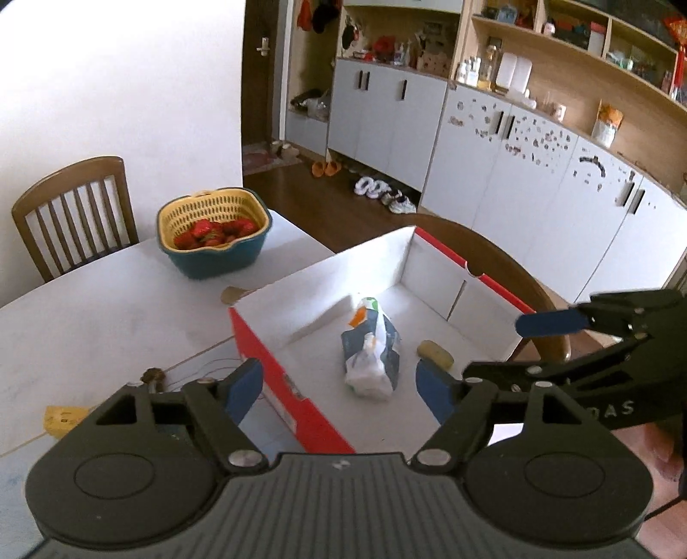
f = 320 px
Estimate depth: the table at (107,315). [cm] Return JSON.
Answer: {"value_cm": 38.5}
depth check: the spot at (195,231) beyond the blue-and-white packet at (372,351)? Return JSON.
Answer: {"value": true}
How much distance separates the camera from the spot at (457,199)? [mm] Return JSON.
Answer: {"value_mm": 1879}
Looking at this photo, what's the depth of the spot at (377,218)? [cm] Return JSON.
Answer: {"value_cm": 211.6}
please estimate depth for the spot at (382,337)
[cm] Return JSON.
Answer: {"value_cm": 34.8}
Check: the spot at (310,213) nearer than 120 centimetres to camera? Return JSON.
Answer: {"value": false}
